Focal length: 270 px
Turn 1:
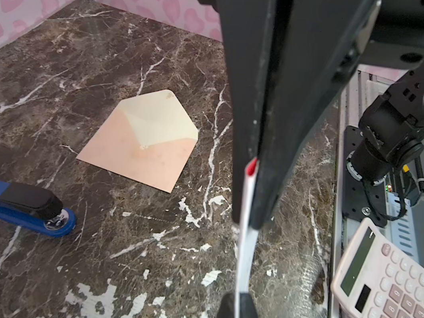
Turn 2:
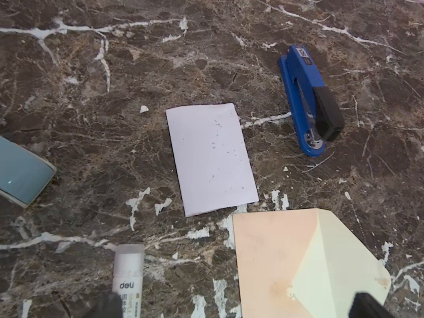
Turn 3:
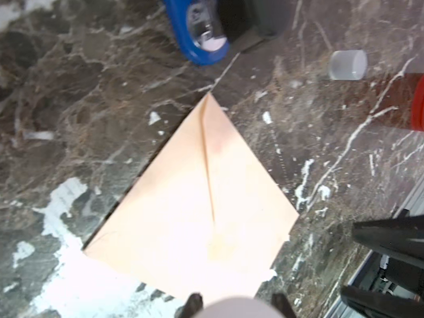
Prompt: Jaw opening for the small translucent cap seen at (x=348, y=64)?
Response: About 35 millimetres across.

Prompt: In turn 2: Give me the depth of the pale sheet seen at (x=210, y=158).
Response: The pale sheet seen at (x=210, y=158) sits about 313 millimetres away.

